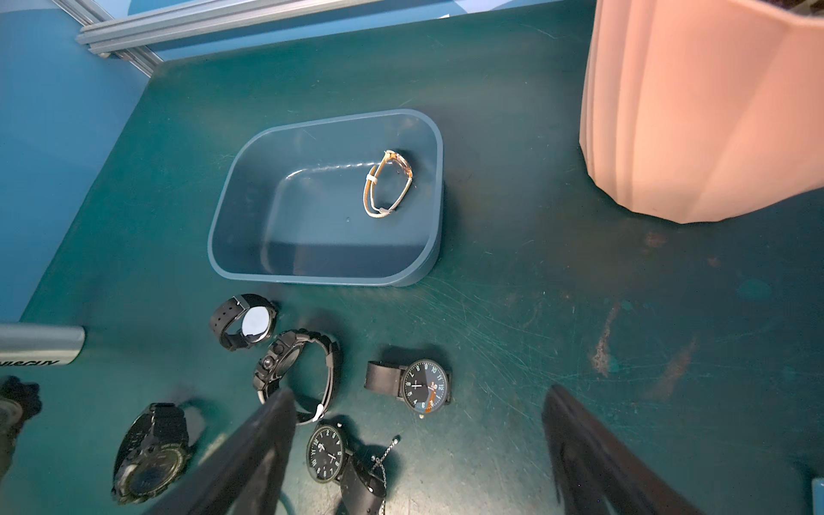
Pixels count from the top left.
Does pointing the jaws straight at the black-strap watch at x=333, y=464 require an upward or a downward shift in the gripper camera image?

Down

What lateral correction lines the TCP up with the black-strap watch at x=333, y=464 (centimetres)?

Left: 6.8 centimeters

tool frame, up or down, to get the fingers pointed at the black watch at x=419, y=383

Down

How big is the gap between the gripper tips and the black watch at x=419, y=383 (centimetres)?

16.2 centimeters

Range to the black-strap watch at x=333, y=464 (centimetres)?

24.9 centimeters

